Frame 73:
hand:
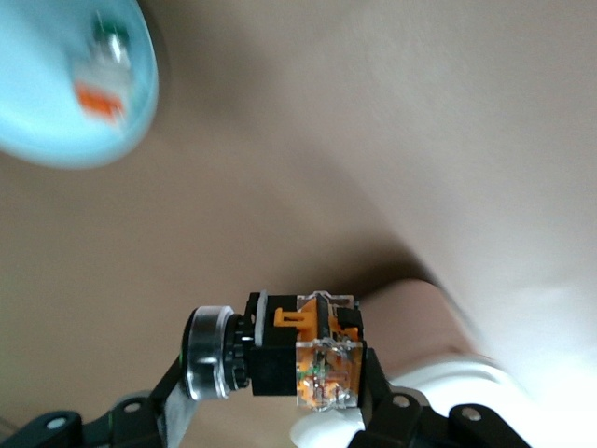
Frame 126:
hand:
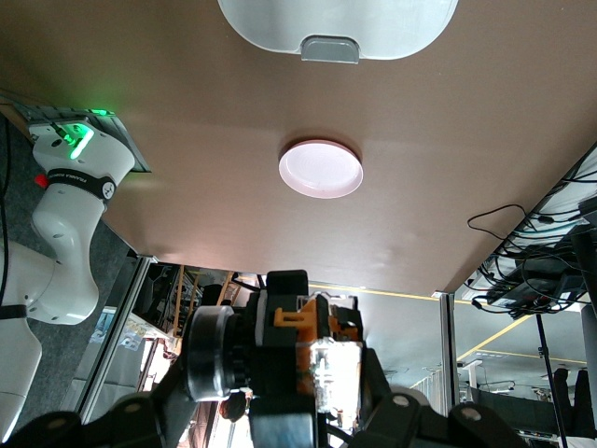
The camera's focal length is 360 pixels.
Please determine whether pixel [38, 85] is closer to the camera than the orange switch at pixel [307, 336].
No.
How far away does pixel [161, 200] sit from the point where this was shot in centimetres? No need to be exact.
103 cm.
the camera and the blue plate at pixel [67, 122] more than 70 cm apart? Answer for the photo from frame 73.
No.
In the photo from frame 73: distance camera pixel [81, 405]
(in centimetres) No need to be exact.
61 cm.
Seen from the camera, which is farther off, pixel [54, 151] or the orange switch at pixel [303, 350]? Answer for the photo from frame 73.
Pixel [54, 151].
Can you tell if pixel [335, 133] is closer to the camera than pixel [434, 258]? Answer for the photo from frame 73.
Yes.
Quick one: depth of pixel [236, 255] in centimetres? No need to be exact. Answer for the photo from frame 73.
42 cm.
